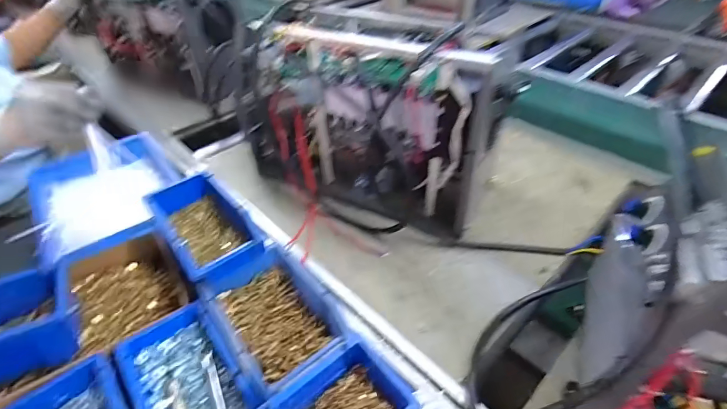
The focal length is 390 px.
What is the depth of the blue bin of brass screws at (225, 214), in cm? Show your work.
Endpoints: (182, 180), (233, 272)
Actual span ~ 14.4 cm
Span in pixels = sqrt((233 - 182)**2 + (272 - 180)**2) = 105 px
Distance = focal length * actual span / span in pixels = 390 * 14.4 / 105 = 53.5 cm
